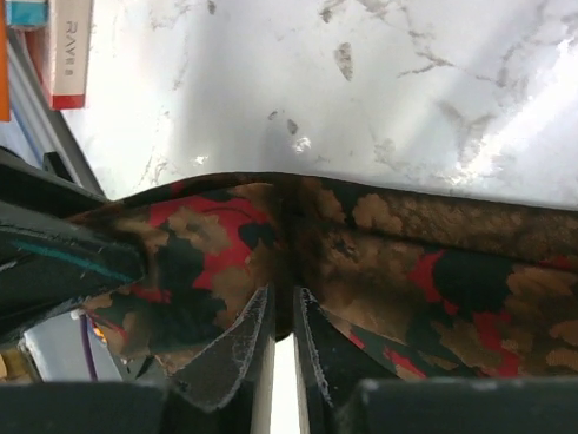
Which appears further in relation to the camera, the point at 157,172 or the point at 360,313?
the point at 157,172

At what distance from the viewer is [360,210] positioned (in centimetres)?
14.7

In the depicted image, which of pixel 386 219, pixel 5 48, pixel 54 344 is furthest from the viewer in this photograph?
pixel 54 344

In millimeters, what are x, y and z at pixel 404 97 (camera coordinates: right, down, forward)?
(33, -34, 132)

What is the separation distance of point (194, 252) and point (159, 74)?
4.74 inches

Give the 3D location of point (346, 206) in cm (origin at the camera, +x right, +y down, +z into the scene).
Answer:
(1.9, -0.3, 15.2)

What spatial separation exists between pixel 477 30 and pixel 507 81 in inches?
0.59

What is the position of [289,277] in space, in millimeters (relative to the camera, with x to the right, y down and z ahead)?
(0, 21, 159)

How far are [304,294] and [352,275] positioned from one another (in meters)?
0.021

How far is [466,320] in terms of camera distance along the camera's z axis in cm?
12.0

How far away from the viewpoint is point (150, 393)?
0.039 meters

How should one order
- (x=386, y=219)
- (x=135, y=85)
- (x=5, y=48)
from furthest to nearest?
(x=5, y=48) > (x=135, y=85) > (x=386, y=219)

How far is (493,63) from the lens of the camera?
112 mm

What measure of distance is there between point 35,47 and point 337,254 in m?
0.272

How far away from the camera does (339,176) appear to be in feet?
0.520

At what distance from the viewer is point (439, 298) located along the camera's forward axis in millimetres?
125

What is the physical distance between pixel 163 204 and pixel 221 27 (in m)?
0.079

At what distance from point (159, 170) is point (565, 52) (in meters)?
0.208

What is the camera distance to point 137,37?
0.242m

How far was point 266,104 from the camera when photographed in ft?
0.583

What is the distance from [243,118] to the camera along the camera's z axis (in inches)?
7.53

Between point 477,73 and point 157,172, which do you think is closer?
point 477,73

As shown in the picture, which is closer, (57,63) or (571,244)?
(571,244)
